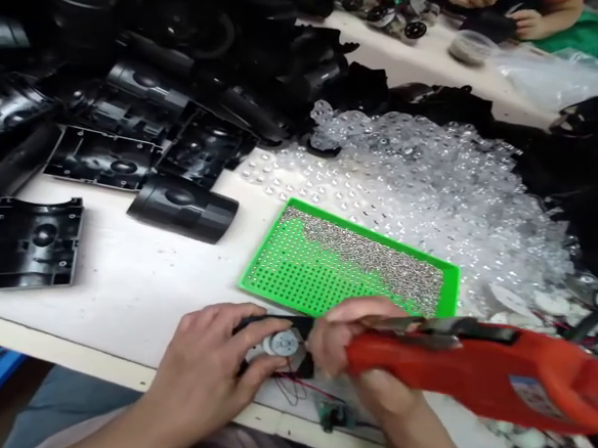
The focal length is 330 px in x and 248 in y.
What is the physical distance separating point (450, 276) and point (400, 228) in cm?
9.6

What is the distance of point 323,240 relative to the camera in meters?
0.423

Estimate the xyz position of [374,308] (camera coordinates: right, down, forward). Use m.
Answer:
(0.044, 0.066, 0.225)

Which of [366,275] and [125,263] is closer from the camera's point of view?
[125,263]

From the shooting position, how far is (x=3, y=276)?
27.4cm

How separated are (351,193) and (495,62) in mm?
685

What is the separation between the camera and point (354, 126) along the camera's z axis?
0.461 metres

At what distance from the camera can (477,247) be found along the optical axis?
1.702 feet

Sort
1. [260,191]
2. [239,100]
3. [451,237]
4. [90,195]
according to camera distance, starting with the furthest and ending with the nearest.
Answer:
[451,237], [260,191], [239,100], [90,195]

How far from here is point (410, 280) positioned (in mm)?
451

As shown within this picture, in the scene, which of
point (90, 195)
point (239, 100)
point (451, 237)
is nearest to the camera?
point (90, 195)

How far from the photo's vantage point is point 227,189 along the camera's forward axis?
1.337 feet

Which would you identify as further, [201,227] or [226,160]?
[226,160]

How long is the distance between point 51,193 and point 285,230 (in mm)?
271

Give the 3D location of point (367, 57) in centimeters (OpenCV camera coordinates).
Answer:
(14.6, -46.1, 63.3)

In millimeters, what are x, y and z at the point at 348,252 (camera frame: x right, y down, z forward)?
(58, 43, 430)

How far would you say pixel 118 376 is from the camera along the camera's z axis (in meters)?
0.304

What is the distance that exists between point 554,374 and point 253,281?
27.2 cm

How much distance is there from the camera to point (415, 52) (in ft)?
2.358

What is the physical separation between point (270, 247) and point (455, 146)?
33.0 cm

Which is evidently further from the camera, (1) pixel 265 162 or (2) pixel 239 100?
(1) pixel 265 162

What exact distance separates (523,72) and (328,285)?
0.859 meters

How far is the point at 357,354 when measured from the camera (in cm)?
23.9
